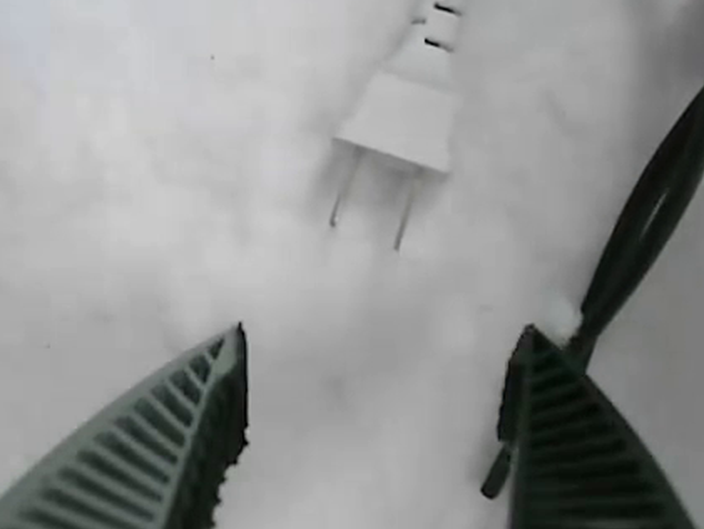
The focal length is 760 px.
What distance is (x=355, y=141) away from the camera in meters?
0.132

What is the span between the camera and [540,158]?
0.135m

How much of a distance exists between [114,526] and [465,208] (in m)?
0.078

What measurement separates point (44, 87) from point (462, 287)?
0.088m

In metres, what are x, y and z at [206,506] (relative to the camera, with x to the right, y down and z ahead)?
(-0.020, 0.033, 0.105)

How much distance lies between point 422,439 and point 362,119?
0.059m

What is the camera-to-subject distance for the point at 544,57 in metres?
0.132

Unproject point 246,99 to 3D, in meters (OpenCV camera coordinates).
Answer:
(-0.019, -0.030, 0.138)

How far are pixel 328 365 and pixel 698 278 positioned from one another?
65 mm

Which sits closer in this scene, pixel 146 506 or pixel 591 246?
pixel 146 506

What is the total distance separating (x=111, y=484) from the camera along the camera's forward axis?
3.73 inches

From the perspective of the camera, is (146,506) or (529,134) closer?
(146,506)

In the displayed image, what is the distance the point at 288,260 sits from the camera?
141 millimetres

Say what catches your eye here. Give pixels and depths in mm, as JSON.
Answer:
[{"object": "loose white two-prong plug", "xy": [400, 121], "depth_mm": 132}]

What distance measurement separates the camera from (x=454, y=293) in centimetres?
13.9

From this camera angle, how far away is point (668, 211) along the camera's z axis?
130 millimetres

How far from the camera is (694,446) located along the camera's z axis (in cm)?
13.9
